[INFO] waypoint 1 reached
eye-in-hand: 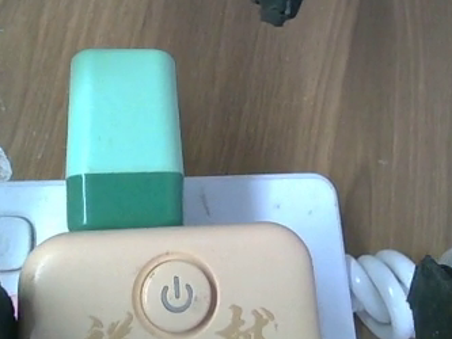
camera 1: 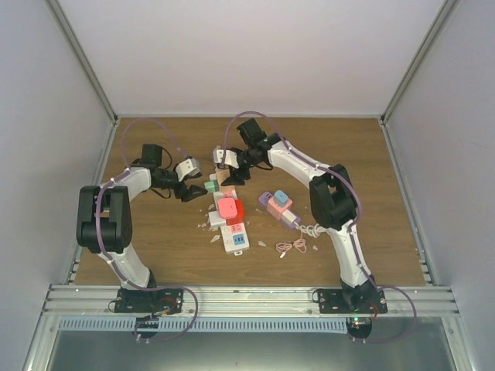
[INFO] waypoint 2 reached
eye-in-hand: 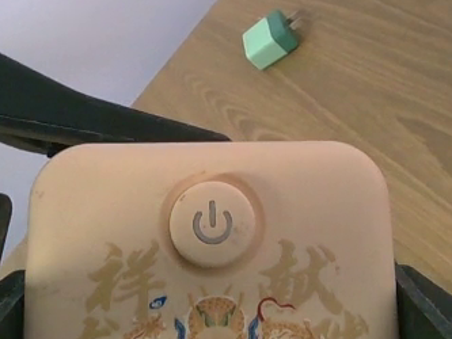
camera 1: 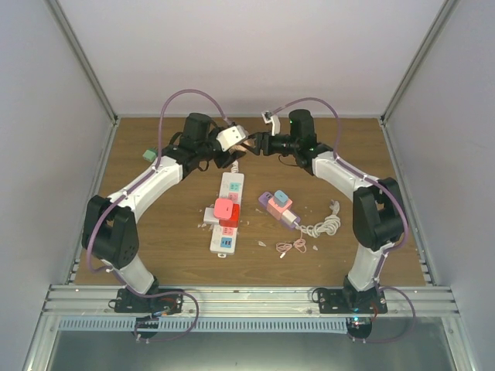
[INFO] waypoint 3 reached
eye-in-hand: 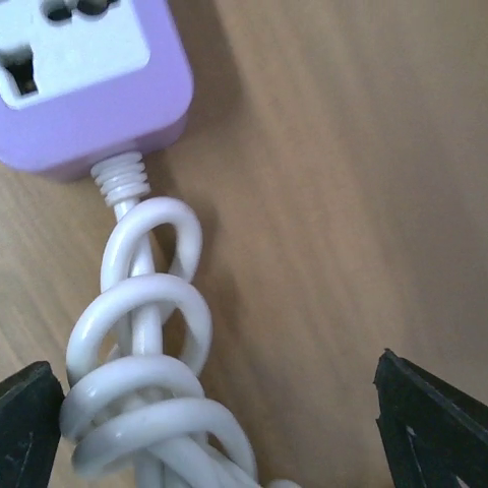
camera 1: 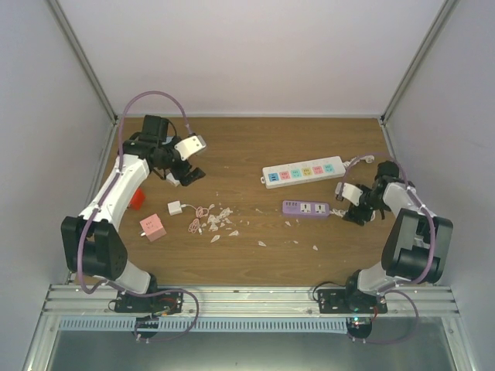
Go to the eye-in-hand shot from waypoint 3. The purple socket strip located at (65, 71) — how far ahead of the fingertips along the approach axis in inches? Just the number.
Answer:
0.9
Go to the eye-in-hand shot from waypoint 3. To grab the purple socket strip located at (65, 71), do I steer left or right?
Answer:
left
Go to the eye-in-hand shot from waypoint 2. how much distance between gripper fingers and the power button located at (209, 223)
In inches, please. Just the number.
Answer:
1.0
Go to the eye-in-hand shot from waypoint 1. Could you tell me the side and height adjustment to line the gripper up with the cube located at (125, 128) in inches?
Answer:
left 0.8, up 0.6
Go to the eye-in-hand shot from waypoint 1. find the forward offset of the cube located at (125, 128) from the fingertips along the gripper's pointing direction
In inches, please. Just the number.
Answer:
1.5
